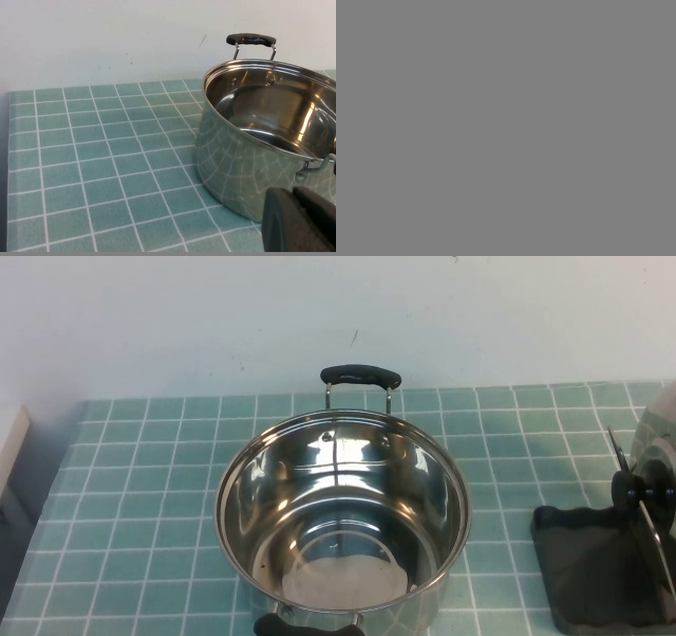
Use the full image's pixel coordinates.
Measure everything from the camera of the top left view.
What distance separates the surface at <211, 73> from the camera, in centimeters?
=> 45.3 centimeters
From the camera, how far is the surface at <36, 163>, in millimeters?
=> 445 millimeters
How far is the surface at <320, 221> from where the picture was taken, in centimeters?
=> 8.8 centimeters
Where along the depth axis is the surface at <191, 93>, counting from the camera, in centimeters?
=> 65.8 centimeters
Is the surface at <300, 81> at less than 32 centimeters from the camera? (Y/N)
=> N
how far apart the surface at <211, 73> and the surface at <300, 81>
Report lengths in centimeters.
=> 15.1 centimeters
